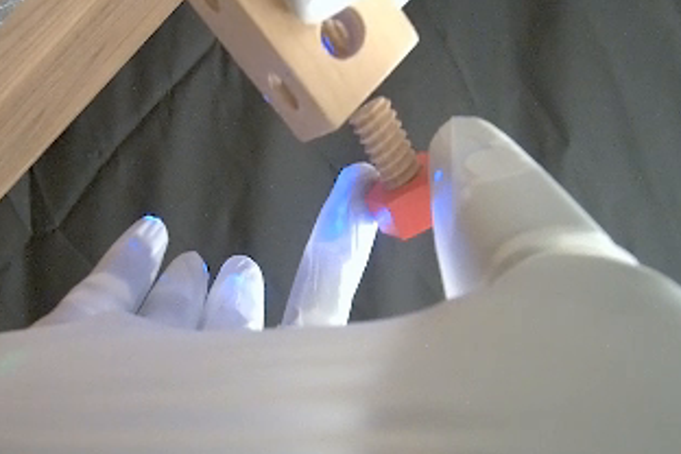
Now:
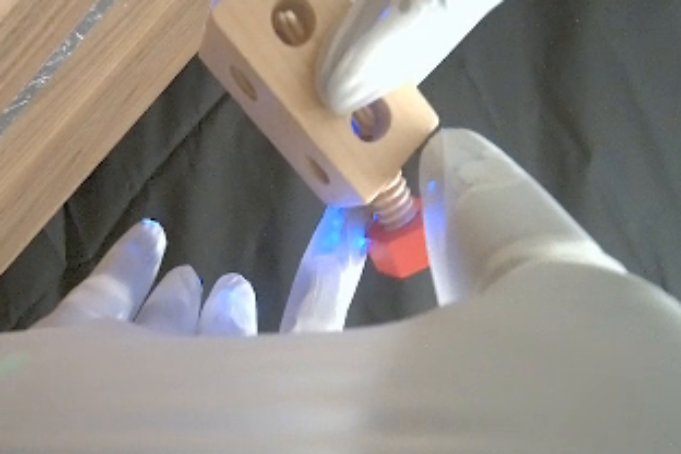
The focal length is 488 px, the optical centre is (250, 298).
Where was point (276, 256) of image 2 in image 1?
[250, 229]
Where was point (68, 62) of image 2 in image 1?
[22, 8]
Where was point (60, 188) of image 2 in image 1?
[22, 151]
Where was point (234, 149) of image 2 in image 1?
[210, 119]
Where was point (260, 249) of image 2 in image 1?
[233, 222]
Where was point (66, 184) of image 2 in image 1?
[30, 147]
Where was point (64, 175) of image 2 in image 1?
[26, 137]
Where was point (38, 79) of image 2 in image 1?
out of view
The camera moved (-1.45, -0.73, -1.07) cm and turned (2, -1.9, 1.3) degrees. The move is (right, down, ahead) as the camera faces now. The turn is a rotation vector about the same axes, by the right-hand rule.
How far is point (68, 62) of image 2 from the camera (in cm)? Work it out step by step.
Same point in image 1: (22, 8)
Lens distortion: small, but non-square pixels can throw off triangulation
Depth ≈ 32.1 cm
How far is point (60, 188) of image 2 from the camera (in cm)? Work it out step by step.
Same point in image 1: (22, 151)
Lens distortion: small, but non-square pixels can throw off triangulation
Depth ≈ 50.2 cm
